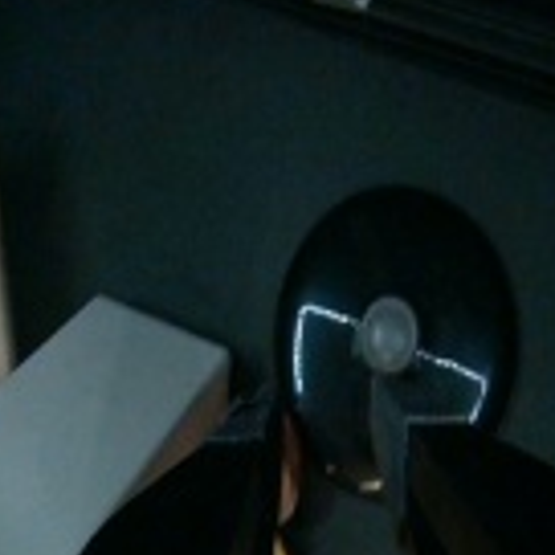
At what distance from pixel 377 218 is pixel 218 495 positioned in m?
0.218

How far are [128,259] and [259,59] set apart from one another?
10.2 centimetres

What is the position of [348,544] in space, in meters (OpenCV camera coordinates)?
(0.033, 0.093, 0.292)

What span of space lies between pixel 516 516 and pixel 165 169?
0.278 m

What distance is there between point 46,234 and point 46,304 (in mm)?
28

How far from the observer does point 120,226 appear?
0.339 metres

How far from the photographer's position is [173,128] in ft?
1.115

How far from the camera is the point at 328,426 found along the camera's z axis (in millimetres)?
289

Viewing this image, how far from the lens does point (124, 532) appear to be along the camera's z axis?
85 millimetres

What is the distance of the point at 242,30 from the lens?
33.8 cm

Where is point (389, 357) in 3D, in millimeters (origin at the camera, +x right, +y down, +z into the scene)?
(48, 26, 275)

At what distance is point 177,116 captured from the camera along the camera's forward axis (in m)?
0.340

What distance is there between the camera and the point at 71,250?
0.344 meters

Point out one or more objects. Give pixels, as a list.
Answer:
- pot lid (389, 332)
- knife block (42, 467)

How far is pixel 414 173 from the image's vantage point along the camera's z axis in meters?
0.306

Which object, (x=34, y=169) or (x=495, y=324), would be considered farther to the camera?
(x=34, y=169)

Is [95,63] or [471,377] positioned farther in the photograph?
[95,63]
